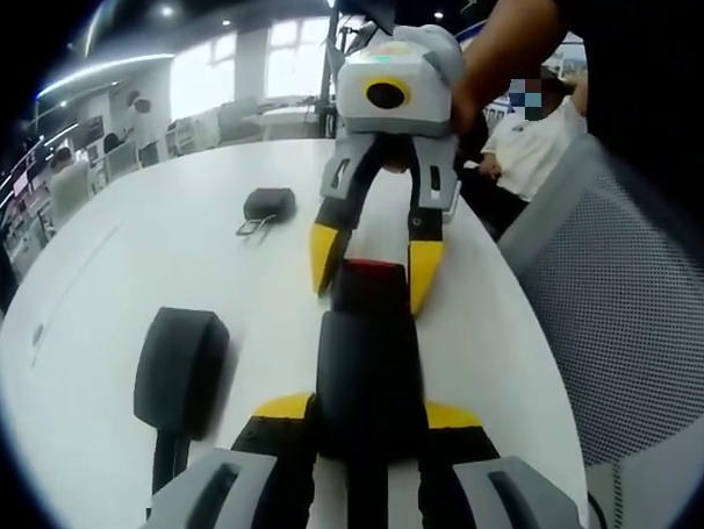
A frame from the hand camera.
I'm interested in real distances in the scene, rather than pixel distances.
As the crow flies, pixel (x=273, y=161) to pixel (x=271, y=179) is 11.9 cm.
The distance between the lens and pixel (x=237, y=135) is 309.3 cm.
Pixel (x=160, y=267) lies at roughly 19.6 cm from the camera.
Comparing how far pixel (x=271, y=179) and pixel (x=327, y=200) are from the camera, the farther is pixel (x=271, y=179).
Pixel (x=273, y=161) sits 45.8 cm from the camera.
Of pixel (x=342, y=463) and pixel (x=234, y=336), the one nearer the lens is pixel (x=342, y=463).
